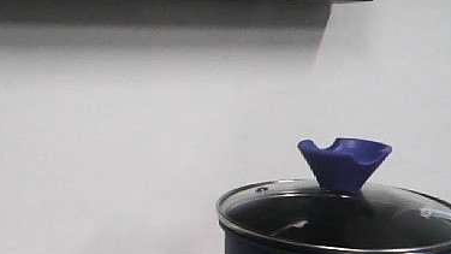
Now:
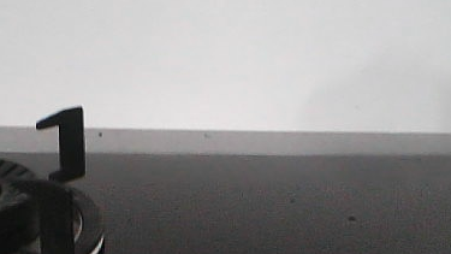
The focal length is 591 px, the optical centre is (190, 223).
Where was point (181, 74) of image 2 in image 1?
out of view
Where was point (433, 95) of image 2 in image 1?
[158, 253]
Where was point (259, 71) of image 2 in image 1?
out of view
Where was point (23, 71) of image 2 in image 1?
out of view
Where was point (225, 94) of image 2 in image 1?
out of view
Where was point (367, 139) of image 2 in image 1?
out of view
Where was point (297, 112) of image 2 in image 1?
out of view
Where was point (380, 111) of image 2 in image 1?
out of view
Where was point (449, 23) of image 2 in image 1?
[156, 192]
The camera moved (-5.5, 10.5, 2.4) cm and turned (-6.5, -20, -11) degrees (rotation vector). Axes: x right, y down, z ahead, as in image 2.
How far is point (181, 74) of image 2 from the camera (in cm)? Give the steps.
Match in image 1: out of view, so can't triangulate
Depth by eye ≈ 57.3 cm
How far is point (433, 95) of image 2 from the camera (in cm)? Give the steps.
Match in image 1: (158, 253)
Lens distortion: small
Corrected for the turn = (158, 253) rotated by (6.5, 20, 11) degrees = (370, 199)
Shift in y = 199 − 95 = 104 px
Pixels from centre = 199 − 223 = -24 px
Depth = (focal length × move down − pixels from centre × move ahead) / shift = (591 × 10.5 − (-24) × 2.4) / 104 = (6205.5 − (-57.6)) / 104 = 6263.1 / 104 = 60.2 cm
